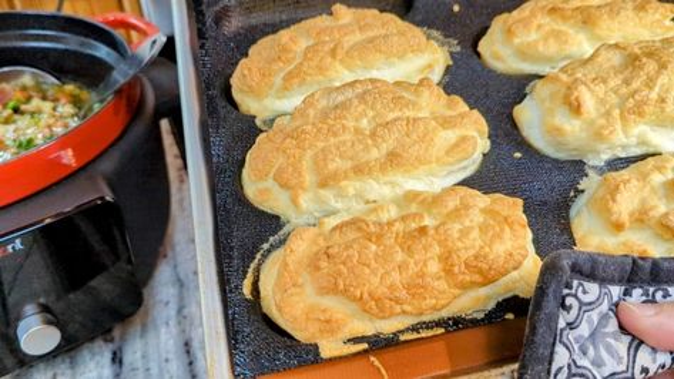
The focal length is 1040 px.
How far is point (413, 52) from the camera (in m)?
0.793
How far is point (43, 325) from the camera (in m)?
0.742
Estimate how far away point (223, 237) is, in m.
0.674
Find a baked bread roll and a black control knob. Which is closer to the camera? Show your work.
Baked bread roll: at (399, 267), depth ~ 63.5 cm
Black control knob: at (37, 331), depth ~ 74.1 cm
Compare the depths: 63.5 < 74.1
Closer to the camera: baked bread roll
